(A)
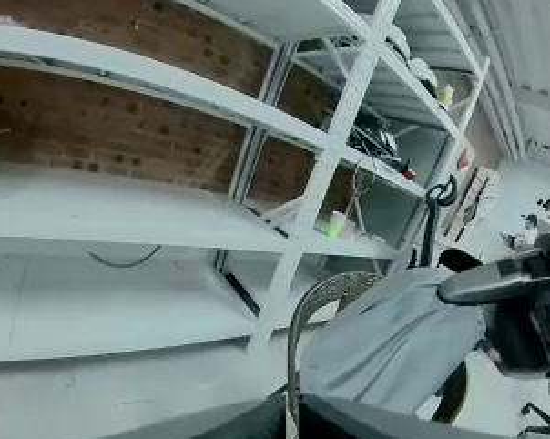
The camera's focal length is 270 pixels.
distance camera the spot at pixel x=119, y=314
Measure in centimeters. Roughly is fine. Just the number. 93
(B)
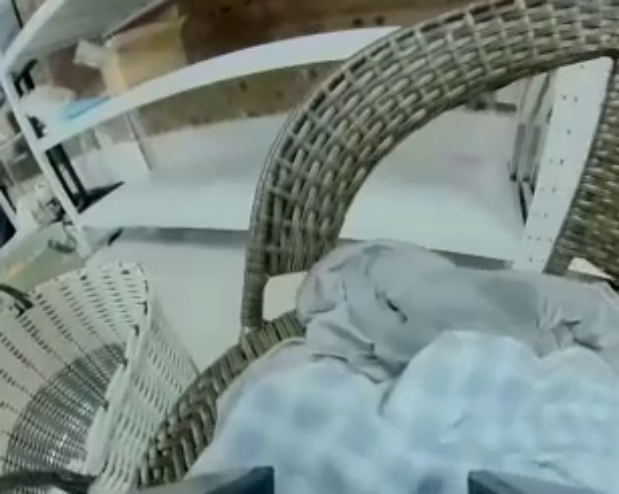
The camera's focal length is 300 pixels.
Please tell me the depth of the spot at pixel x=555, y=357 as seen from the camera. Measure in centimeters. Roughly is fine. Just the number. 14
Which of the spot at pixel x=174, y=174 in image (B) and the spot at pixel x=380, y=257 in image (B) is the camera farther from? spot at pixel x=174, y=174 in image (B)
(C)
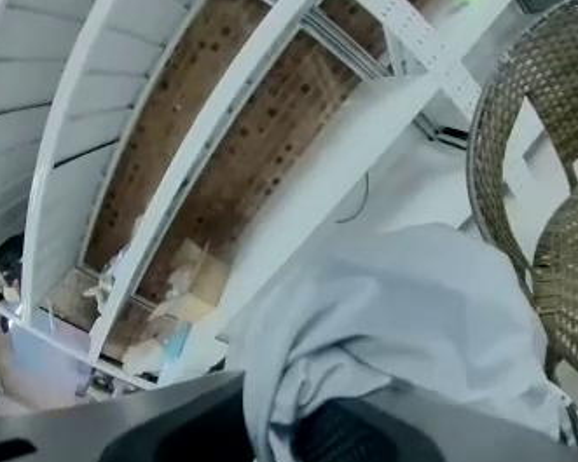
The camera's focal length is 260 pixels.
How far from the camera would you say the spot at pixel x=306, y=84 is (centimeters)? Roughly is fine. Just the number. 121
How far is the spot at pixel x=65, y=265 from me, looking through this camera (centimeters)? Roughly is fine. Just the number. 127
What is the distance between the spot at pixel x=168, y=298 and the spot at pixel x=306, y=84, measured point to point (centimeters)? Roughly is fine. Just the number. 120
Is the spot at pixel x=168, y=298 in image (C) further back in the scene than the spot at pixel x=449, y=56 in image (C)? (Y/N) Y.
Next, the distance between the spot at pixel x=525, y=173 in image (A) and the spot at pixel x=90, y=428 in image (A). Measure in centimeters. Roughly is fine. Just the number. 589
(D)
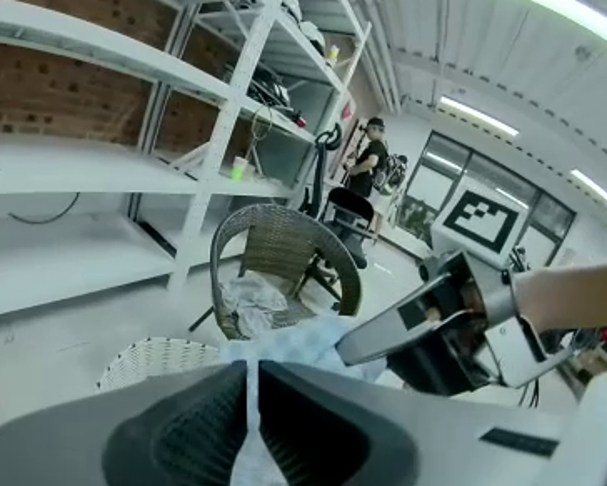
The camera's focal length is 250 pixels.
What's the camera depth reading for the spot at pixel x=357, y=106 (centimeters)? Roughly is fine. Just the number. 382
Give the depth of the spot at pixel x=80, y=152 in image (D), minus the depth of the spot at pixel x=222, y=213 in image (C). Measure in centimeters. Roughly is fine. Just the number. -77
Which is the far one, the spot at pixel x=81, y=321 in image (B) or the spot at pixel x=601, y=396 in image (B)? spot at pixel x=81, y=321 in image (B)
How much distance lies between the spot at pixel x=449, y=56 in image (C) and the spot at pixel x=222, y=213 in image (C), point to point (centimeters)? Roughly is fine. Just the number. 128
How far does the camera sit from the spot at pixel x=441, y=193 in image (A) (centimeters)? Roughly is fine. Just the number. 142
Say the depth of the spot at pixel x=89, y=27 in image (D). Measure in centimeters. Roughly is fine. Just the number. 35
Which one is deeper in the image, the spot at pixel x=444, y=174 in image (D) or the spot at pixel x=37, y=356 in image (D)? spot at pixel x=444, y=174 in image (D)
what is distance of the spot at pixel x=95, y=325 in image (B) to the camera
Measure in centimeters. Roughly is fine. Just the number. 43
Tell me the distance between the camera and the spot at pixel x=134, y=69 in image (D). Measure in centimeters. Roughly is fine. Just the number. 86
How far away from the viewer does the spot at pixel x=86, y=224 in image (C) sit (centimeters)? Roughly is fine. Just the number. 135
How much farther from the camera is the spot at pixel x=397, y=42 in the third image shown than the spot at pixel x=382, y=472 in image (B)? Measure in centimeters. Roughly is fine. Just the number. 56
